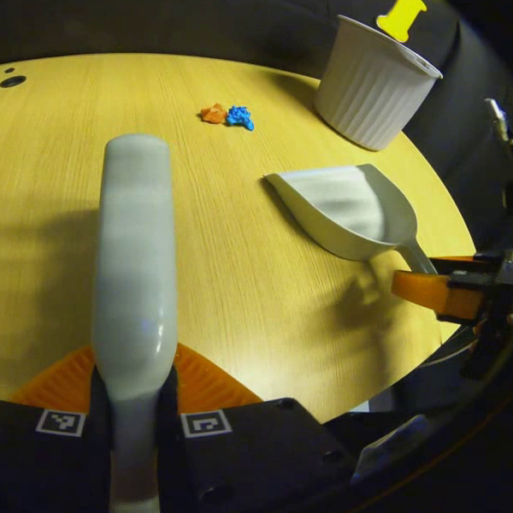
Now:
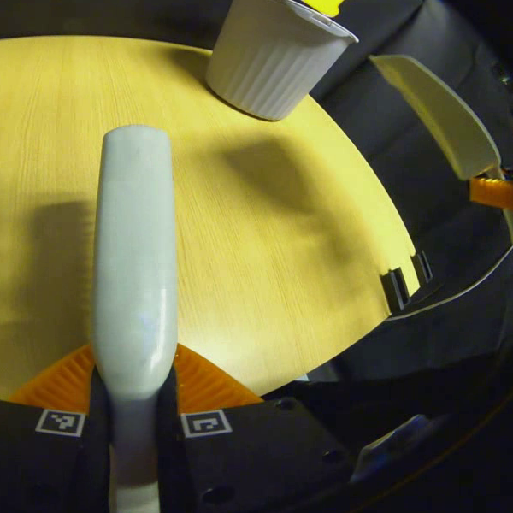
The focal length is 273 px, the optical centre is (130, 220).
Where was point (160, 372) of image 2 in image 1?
on the gripper
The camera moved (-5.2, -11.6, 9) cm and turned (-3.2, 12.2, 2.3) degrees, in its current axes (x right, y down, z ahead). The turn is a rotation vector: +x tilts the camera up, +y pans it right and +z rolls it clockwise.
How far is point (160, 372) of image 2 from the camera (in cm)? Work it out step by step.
Same point in image 1: it moves with the camera, so can't triangulate
Depth ≈ 9.5 cm
